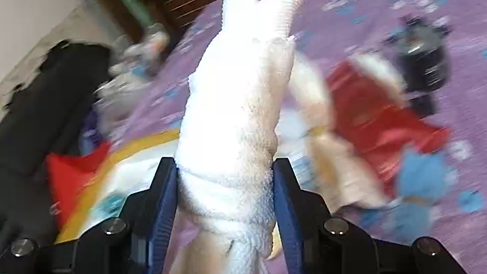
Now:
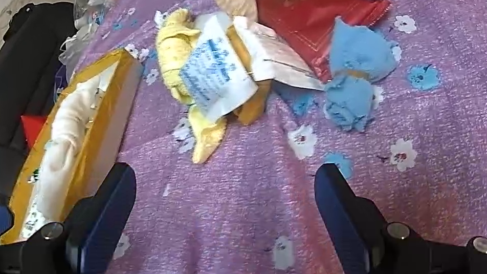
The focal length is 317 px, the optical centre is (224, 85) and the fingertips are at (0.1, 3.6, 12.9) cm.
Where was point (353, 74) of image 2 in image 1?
[418, 201]
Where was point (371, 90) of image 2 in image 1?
[430, 215]
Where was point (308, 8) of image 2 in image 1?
[379, 129]
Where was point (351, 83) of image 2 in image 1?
[416, 209]
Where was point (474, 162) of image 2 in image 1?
out of view
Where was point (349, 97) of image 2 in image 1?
[414, 221]
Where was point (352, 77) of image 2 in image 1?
[418, 204]
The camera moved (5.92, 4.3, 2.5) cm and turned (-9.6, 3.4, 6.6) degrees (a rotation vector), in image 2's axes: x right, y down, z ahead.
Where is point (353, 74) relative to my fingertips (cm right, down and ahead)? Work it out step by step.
Match in image 1: (418, 201)
Lens distortion: too large to triangulate
Estimated depth ≈ 18.6 cm
Right of the camera ≈ 8.0 cm
Down from the camera ≈ -0.7 cm
From the fingertips = (right, down, depth) − fingertips = (8.0, -0.7, 18.6) − (0.1, 3.6, 12.9) = (7.9, -4.3, 5.7) cm
Would the fingertips close on that exact spot? no
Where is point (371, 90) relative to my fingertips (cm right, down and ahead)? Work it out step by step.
Match in image 1: (430, 215)
Lens distortion: too large to triangulate
Estimated depth ≈ 18.0 cm
Right of the camera ≈ 9.0 cm
Down from the camera ≈ 0.3 cm
From the fingertips = (right, down, depth) − fingertips = (9.0, 0.3, 18.0) − (0.1, 3.6, 12.9) = (8.9, -3.3, 5.1) cm
Would the fingertips close on that exact spot? no
